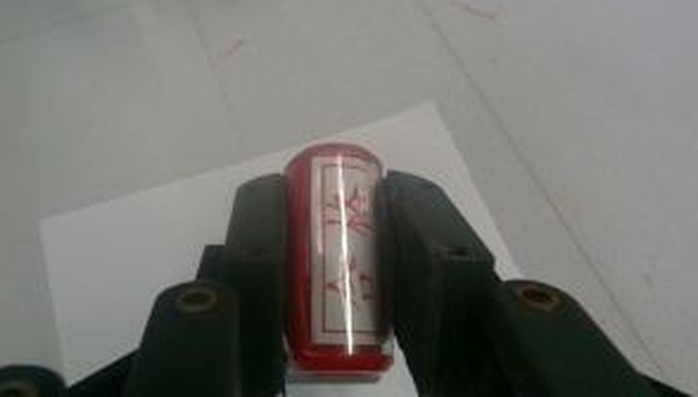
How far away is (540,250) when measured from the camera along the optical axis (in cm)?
17.8

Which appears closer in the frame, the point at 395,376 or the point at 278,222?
the point at 278,222

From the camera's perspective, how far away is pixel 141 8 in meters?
0.21

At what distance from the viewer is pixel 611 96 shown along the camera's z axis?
20.8 centimetres

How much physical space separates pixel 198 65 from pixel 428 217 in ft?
0.47

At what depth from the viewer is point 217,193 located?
0.17 m

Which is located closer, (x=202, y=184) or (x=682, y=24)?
(x=202, y=184)

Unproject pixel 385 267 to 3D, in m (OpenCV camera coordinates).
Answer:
(0.006, 0.012, 0.093)

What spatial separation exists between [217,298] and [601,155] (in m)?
0.17

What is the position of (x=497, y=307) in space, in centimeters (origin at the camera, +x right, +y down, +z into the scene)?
(2.0, 1.5, 7.2)

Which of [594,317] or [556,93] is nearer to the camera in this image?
[594,317]

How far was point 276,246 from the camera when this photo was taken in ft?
0.26

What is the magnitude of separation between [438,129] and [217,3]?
0.349ft

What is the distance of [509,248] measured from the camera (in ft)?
0.58

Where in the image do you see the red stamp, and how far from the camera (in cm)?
(338, 260), 9.0 cm

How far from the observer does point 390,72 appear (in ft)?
0.67

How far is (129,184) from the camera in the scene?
0.573ft

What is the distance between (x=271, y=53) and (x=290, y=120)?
32 mm
